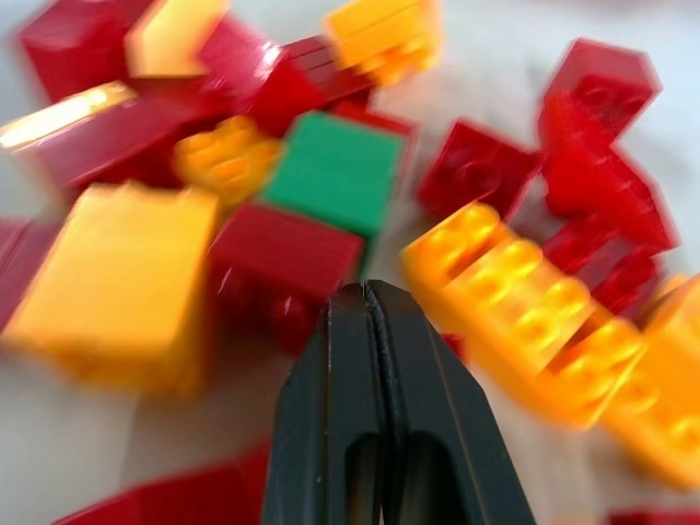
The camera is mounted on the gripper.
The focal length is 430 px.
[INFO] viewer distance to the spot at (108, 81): 14.2 cm
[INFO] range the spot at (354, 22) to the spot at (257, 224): 9.5 cm
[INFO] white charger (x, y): Not visible
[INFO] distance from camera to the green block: 11.6 cm
